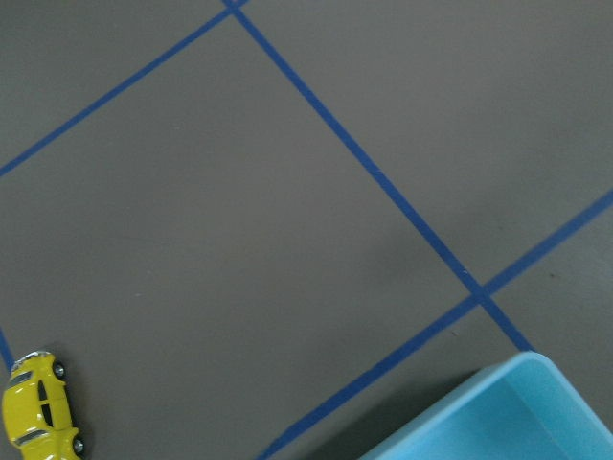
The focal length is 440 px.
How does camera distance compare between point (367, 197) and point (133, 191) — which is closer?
point (367, 197)

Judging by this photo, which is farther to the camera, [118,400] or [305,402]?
[118,400]

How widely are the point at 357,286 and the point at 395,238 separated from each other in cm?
5.5

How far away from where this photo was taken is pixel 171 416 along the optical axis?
39.4cm

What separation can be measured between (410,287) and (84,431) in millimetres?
323

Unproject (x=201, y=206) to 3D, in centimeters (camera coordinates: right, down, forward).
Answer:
(-10.5, -2.2, 44.2)

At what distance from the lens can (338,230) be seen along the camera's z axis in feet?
1.35

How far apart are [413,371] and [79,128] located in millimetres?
429

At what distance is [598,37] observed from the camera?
0.42 metres

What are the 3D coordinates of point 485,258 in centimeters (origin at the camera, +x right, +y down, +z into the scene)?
(15.6, 2.6, 38.6)

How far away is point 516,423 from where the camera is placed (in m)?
0.34

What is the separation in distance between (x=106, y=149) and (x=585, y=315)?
485 mm

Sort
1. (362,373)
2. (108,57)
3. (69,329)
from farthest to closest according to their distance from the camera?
(108,57), (69,329), (362,373)

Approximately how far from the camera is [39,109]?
1.664ft

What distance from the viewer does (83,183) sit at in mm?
471

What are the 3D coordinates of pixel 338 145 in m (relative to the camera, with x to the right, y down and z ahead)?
(0.031, -0.082, 0.435)

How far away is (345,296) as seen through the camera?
0.40 metres

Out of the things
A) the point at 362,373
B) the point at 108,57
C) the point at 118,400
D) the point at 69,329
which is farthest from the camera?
the point at 108,57

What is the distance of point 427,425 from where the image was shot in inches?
10.58

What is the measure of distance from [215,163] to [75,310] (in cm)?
20.1

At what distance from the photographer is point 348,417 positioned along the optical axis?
0.37 metres

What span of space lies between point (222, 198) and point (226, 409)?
0.20 m

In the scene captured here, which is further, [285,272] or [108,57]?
[108,57]
